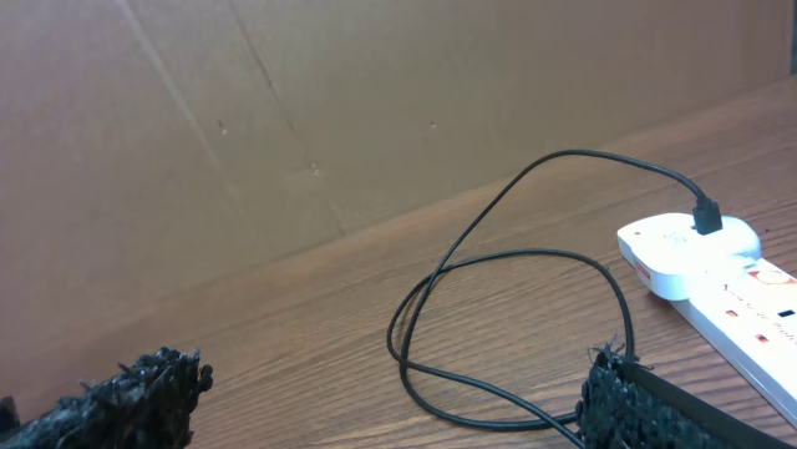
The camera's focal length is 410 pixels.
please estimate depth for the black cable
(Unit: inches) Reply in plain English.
Estimated at 10.4 in.
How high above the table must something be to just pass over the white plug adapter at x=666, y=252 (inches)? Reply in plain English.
It reaches 2.3 in.
